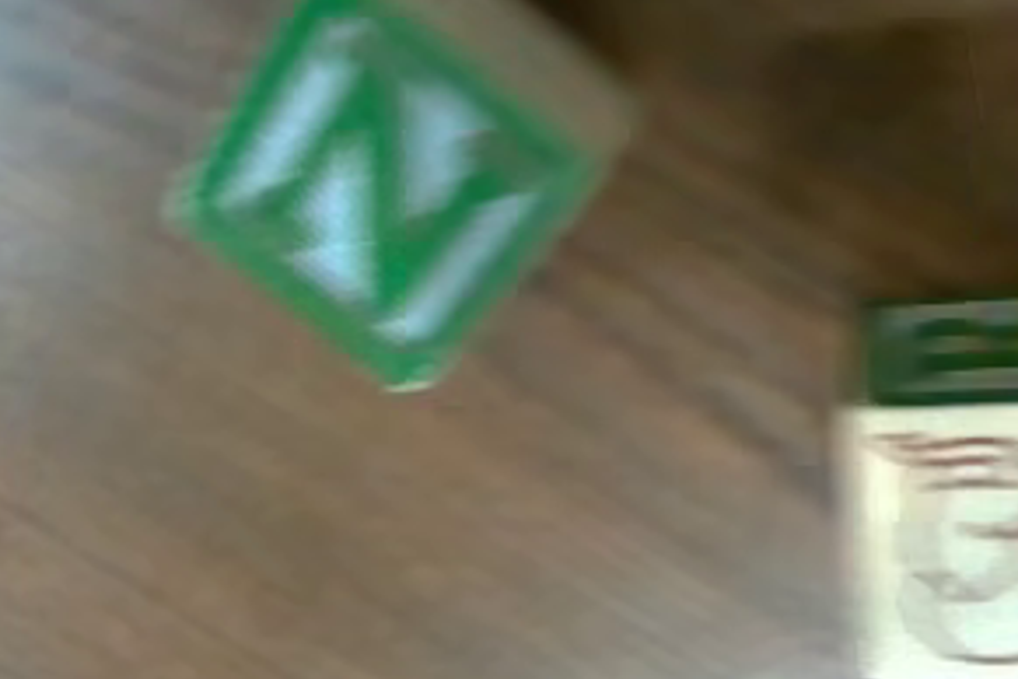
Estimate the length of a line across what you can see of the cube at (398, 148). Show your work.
Physical size ≈ 3.1 cm
Endpoints: (267, 47), (538, 257)
Size in the image = √((538 - 267)² + (257 - 47)²) = 343 px
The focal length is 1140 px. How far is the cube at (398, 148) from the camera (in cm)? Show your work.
Depth = focal length · physical size / size in the image = 1140 · 3.1 / 343 = 10.3 cm
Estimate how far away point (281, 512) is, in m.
0.161
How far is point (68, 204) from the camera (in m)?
0.148
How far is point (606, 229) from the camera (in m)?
0.132
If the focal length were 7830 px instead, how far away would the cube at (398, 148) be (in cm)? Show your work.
Depth = focal length · physical size / size in the image = 7830 · 3.1 / 343 = 70.8 cm
